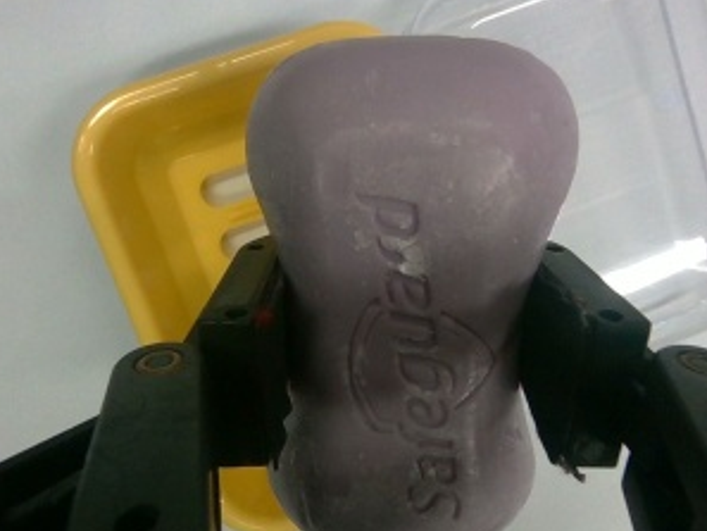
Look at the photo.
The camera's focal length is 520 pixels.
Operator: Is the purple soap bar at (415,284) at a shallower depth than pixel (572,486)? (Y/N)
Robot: Y
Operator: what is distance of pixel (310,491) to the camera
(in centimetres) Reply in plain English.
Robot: Pixel (310,491) sits about 8.8 cm away.
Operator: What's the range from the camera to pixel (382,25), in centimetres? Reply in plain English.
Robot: It's about 16.2 cm away.
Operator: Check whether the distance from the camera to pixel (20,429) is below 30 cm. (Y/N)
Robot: Y
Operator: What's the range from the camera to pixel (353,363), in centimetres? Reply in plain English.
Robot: About 8.2 cm from the camera.
